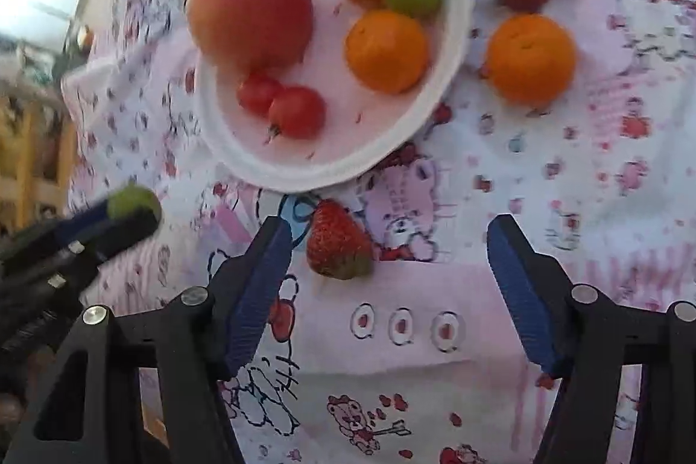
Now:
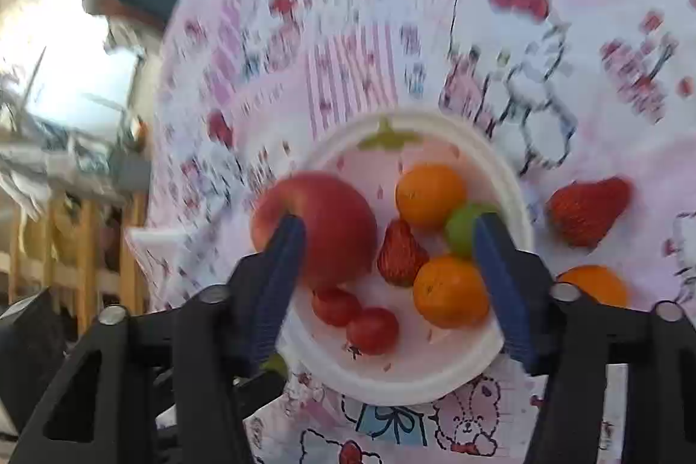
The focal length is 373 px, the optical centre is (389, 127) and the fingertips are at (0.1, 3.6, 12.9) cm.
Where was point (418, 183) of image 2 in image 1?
out of view
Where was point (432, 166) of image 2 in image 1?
out of view
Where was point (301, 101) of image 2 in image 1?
out of view
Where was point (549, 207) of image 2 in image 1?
out of view
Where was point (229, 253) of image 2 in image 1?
[163, 69]
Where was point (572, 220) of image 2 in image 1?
out of view
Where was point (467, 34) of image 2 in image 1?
out of view
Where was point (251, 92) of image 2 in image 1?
out of view
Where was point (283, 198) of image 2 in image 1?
out of view
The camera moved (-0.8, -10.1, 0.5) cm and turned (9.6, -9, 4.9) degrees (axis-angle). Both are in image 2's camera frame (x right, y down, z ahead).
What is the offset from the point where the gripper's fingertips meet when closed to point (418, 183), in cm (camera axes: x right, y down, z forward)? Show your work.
Match in image 1: out of view, so can't triangulate
Depth by eye ≈ 21.3 cm
Right of the camera = (x - centre x) · depth / focal length = (418 - 389) · 21.3 / 373 = 1.7 cm
Down from the camera = (y - centre y) · depth / focal length = (183 - 127) · 21.3 / 373 = 3.2 cm
From the fingertips = (right, down, depth) - fingertips = (1.7, 3.2, 21.3) - (0.1, 3.6, 12.9) = (1.6, -0.4, 8.4) cm
Is that point where the fingertips would close? no
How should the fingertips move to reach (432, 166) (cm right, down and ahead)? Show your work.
Match in image 1: out of view, so can't triangulate
Depth by eye ≈ 21.9 cm
Right of the camera = (x - centre x) · depth / focal length = (432 - 389) · 21.9 / 373 = 2.5 cm
Down from the camera = (y - centre y) · depth / focal length = (166 - 127) · 21.9 / 373 = 2.3 cm
From the fingertips = (right, down, depth) - fingertips = (2.5, 2.3, 21.9) - (0.1, 3.6, 12.9) = (2.4, -1.3, 9.0) cm
Is that point where the fingertips would close? no
